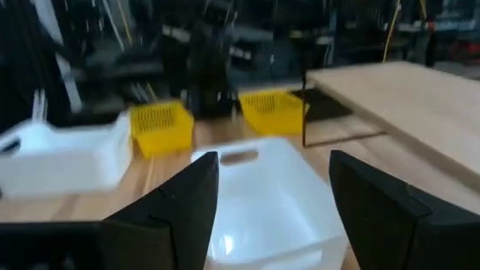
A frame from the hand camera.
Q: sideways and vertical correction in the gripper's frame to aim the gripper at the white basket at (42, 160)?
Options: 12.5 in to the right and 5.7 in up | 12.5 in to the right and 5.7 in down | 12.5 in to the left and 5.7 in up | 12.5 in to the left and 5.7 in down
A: 12.5 in to the left and 5.7 in down
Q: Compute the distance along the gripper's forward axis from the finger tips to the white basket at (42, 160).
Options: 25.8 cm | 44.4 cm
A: 25.8 cm
